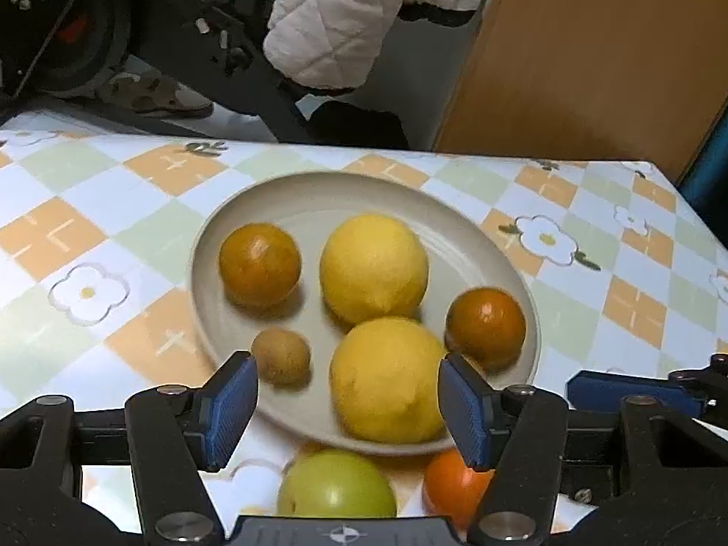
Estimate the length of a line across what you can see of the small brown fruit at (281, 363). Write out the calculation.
True size ≈ 2.9 cm
Edge pixels: (281, 328), (281, 389)
Size in pixels = 389 - 328 = 61 px
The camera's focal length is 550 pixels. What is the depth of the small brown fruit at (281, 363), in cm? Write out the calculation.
Depth = focal length × true size / size in pixels = 550 × 2.9 / 61 = 26.1 cm
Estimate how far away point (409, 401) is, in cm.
21.3
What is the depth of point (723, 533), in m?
0.05
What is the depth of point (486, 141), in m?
0.65
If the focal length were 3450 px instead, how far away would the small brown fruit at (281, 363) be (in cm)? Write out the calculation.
Depth = focal length × true size / size in pixels = 3450 × 2.9 / 61 = 164.0 cm
